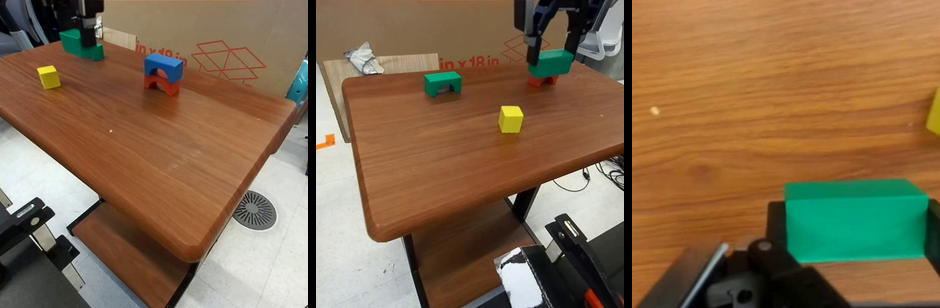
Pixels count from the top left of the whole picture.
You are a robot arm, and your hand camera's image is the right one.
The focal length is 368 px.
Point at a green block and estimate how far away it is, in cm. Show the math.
Location: (856, 231)
Edge pixels: (855, 180), (858, 260)
Span in the image = √((858 - 855)² + (260 - 180)²) = 80 px
Real span ≈ 3.7 cm
Distance = focal length × real span / span in the image = 368 × 3.7 / 80 = 17.0 cm
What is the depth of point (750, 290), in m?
0.116
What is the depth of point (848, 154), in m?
0.248
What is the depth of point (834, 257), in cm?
16.0
